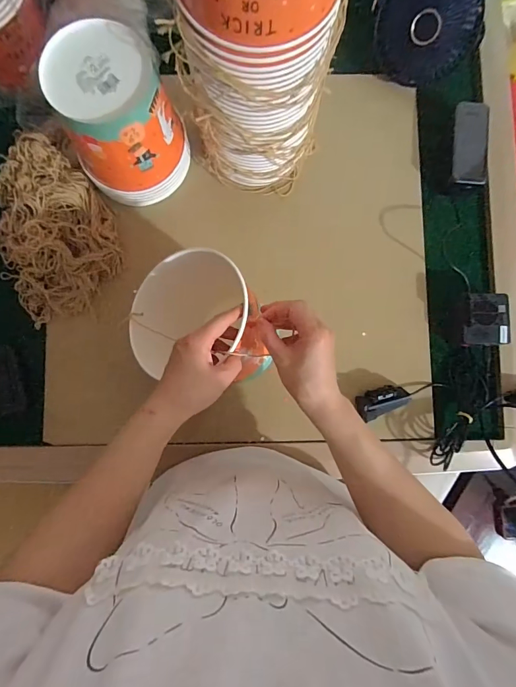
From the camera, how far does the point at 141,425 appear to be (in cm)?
34.9

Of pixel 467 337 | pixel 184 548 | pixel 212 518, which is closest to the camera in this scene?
pixel 184 548

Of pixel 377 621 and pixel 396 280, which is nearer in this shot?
pixel 377 621

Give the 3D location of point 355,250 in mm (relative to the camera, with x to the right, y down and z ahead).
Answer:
(159, -152, 614)

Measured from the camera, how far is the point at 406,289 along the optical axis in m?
0.60

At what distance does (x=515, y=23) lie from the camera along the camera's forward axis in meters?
0.95

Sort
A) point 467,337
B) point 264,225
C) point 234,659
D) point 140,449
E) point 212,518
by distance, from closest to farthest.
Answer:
1. point 234,659
2. point 212,518
3. point 140,449
4. point 467,337
5. point 264,225

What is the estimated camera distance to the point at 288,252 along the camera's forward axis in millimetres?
636

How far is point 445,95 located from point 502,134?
11.4cm

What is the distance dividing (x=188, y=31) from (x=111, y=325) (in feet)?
1.29

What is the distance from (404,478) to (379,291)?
1.056 feet

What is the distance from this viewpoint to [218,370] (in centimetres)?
37.7

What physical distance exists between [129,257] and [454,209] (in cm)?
52.2

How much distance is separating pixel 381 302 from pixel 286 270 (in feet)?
0.53

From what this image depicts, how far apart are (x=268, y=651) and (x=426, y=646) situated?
0.291 feet

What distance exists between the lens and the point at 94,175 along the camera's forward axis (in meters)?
0.55

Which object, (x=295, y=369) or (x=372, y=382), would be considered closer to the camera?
(x=295, y=369)

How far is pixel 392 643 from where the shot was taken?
8.36 inches

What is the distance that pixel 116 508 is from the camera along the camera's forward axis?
0.34 meters

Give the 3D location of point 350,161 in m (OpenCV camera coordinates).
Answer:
(0.147, -0.291, 0.604)

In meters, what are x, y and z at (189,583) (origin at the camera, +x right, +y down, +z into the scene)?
(-0.043, 0.152, 0.238)

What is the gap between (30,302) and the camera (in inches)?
23.15
